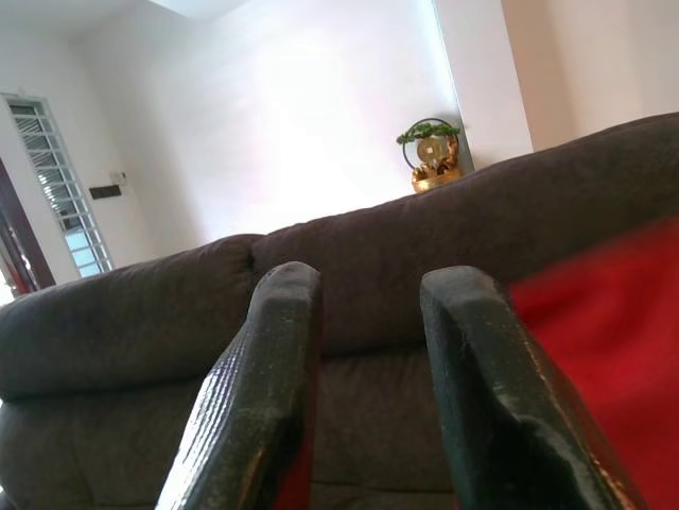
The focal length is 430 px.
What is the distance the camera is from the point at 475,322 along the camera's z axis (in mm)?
68

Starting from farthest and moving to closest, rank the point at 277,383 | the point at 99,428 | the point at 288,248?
the point at 99,428
the point at 288,248
the point at 277,383

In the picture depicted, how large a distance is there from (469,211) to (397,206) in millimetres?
97

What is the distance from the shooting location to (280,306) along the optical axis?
0.071 metres

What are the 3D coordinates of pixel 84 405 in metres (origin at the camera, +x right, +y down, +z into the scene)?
(-0.496, 0.288, 0.829)

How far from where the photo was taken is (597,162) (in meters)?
0.487

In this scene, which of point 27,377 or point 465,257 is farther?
point 27,377

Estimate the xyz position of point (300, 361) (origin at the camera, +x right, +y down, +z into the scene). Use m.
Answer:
(-0.006, 0.015, 0.062)

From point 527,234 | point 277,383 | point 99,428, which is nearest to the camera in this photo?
point 277,383

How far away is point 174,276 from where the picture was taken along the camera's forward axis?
2.370 feet

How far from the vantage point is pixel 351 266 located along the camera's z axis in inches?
22.54

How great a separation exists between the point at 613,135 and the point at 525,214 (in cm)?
13.8

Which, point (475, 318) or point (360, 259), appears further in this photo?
point (360, 259)

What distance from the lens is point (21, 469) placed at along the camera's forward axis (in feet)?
2.762

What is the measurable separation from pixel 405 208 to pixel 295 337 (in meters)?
0.514

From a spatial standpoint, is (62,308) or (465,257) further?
(62,308)

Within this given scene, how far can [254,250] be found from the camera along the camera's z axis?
69.0 cm

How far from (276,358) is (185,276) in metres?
0.700

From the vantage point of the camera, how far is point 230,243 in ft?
2.381

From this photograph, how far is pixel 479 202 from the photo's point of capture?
52.2cm

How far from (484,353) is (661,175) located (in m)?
0.528

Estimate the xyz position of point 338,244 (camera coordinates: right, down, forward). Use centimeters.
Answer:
(-0.3, -1.5, 58.6)

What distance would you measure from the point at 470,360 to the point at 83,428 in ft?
3.150
